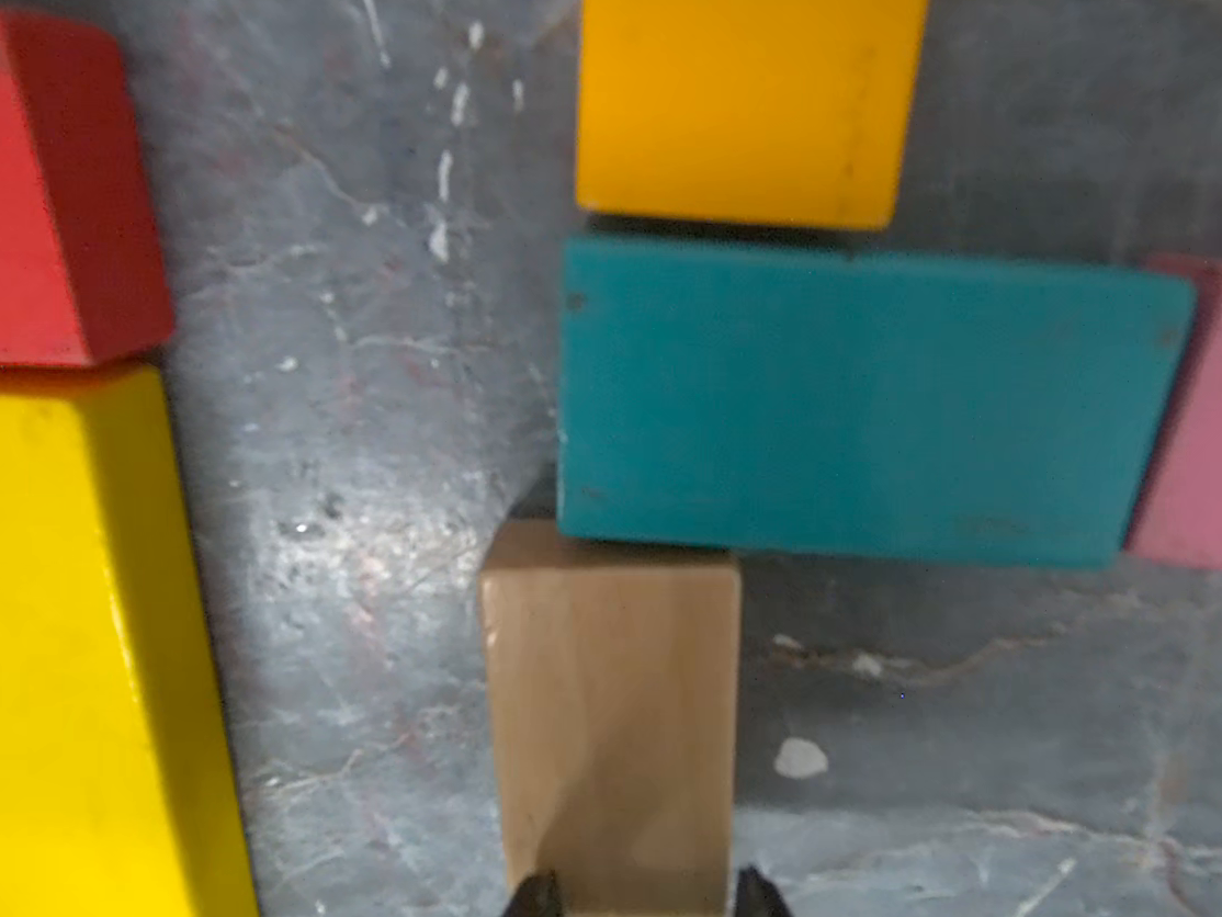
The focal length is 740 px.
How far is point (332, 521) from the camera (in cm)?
9.5
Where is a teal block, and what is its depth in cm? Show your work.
Pixel: (918, 408)
Edge pixels: (563, 384), (1158, 422)
Apparent size = √((1158 − 563)² + (422 − 384)²) = 596 px
Physical size ≈ 6.0 cm
Depth = focal length × physical size ÷ apparent size = 740 × 6.0 ÷ 596 = 7.4 cm
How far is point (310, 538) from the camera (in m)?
0.096
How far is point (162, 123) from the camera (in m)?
0.079
